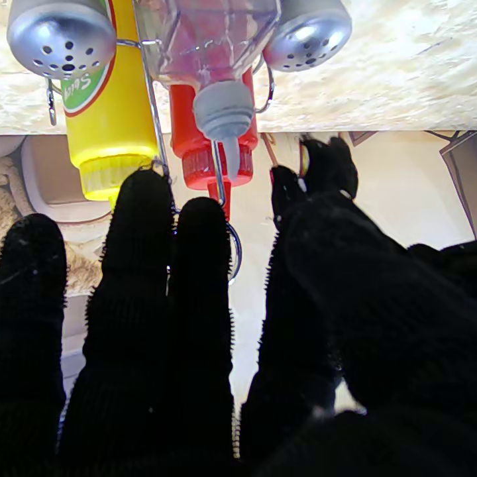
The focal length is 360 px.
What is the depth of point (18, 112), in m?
0.371
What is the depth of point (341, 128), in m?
0.614
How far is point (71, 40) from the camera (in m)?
0.125
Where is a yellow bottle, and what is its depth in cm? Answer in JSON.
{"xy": [113, 146], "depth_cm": 16.7}
